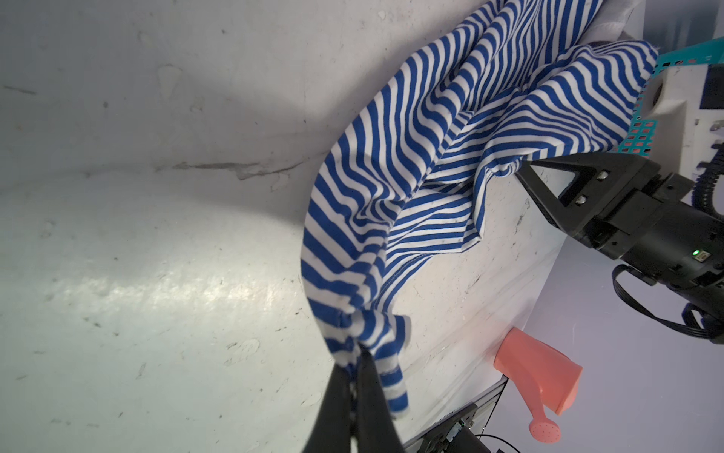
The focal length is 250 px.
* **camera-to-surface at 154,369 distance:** 12.0 centimetres
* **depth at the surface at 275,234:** 13.6 centimetres
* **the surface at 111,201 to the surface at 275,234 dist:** 6.5 centimetres
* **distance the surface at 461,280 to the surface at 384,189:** 20.8 centimetres
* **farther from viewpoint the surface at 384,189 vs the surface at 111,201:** the surface at 384,189
